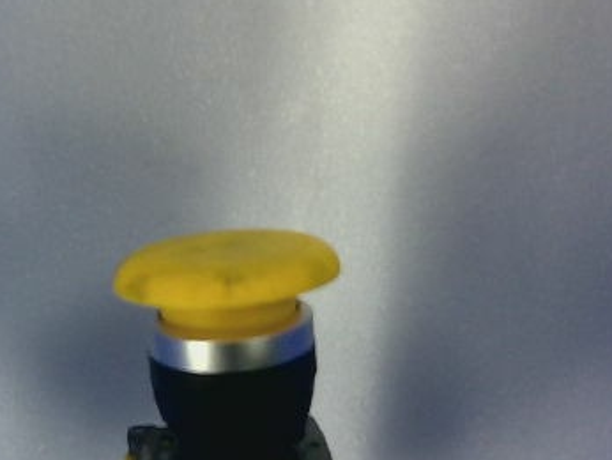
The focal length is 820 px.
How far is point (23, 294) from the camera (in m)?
0.19
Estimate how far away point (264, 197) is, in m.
0.18
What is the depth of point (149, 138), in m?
0.18
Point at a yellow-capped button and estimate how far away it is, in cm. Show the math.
Location: (220, 285)
Edges: (114, 284), (319, 284)
Apparent span = 319 − 114 = 205 px
Real span ≈ 3.6 cm
Distance from the camera = focal length × real span ÷ apparent span = 820 × 3.6 ÷ 205 = 14.4 cm
